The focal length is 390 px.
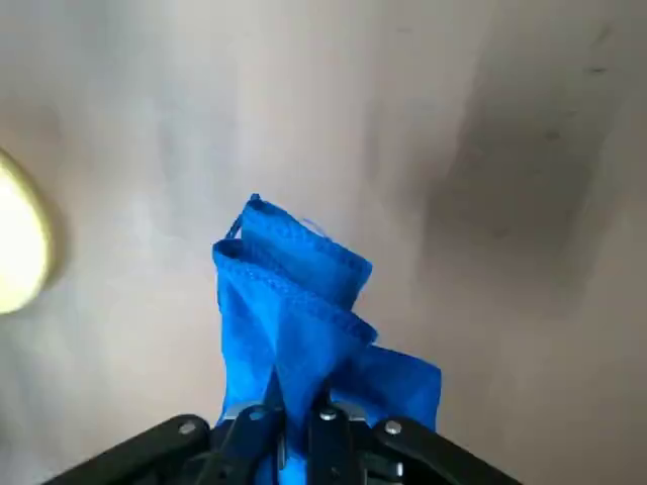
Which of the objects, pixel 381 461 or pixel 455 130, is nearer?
pixel 381 461

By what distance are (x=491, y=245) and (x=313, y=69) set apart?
183 millimetres

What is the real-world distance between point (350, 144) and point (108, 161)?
0.20 meters

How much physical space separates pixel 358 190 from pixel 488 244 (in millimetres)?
107

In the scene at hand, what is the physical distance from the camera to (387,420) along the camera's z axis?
0.11 m

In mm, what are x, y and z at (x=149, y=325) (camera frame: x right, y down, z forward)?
(-169, 79, 375)

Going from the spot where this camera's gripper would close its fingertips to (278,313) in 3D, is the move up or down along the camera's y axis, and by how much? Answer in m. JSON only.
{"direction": "up", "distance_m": 0.031}

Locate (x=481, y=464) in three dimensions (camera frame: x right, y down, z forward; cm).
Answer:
(3.5, 5.0, 8.7)

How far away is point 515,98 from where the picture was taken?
0.845 ft

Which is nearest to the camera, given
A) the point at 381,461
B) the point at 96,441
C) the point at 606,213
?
the point at 381,461

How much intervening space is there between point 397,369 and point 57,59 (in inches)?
12.70

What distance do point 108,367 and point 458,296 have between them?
35.5 cm

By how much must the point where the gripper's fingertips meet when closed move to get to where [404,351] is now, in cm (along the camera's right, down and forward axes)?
(7.9, 4.0, 19.0)

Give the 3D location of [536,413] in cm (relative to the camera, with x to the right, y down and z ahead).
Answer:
(19.2, 15.4, 35.3)

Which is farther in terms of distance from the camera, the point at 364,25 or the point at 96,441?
the point at 96,441

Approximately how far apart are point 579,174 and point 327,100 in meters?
0.18

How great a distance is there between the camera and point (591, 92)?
9.85 inches

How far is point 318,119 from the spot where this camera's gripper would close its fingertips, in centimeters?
19.1

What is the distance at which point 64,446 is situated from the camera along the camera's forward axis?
18.28 inches

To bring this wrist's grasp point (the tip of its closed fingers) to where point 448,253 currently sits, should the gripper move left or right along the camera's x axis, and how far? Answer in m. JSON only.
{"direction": "right", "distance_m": 0.105}

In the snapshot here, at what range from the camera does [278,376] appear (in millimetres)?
133

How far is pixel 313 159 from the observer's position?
292 mm

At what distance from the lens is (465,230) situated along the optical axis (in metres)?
0.29

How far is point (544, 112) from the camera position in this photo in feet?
0.85

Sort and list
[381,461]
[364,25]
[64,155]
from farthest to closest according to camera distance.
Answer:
[64,155] > [364,25] > [381,461]

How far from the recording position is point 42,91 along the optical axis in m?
0.30

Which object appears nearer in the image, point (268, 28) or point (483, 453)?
point (268, 28)
